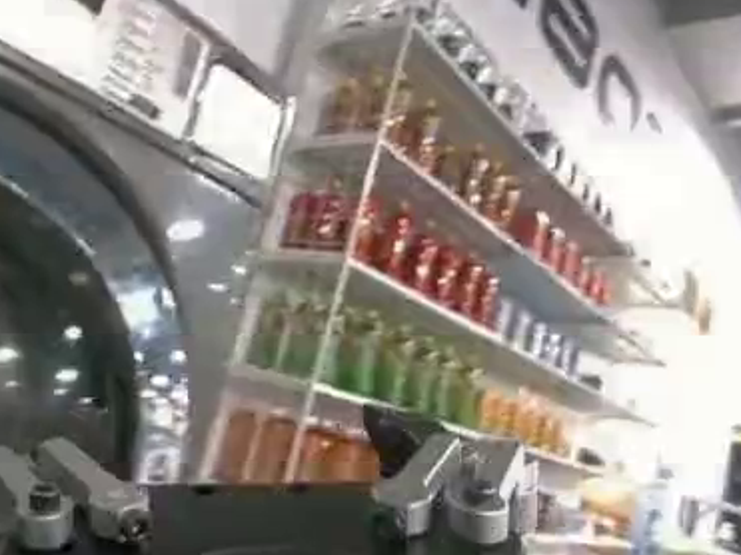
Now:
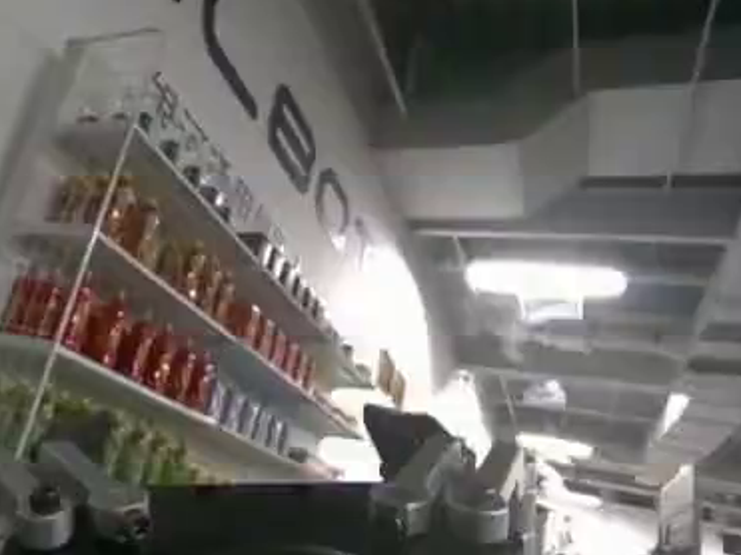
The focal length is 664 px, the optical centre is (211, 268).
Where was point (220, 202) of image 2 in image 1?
[501, 100]
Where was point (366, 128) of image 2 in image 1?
[659, 0]
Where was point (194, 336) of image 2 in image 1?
[478, 248]
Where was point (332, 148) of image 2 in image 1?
[617, 30]
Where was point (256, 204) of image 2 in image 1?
[528, 103]
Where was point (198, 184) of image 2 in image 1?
[477, 81]
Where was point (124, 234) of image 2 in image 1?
[405, 140]
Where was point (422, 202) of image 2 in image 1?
[738, 84]
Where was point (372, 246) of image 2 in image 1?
[670, 143]
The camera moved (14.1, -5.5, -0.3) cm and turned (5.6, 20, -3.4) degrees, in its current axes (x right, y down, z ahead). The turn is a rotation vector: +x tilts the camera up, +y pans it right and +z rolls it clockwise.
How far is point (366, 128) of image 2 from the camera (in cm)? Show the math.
In image 1: (659, 0)
Lens distortion: too large to triangulate
Depth by eye ≈ 503.8 cm
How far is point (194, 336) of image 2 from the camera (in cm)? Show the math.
In image 1: (478, 248)
Lens distortion: small
Corrected for the turn = (478, 248) rotated by (-5.6, -20, 3.4) degrees = (232, 321)
Shift in x = 232 - 194 = 38 px
Pixels from centre = 232 - 211 = 21 px
Depth = (focal length · move right - pixels from centre · move ahead) / shift = (664 · 14.1 - 21 · (-0.3)) / 38 = (9362.4 - (-6.3)) / 38 = 9368.7 / 38 = 246.5 cm
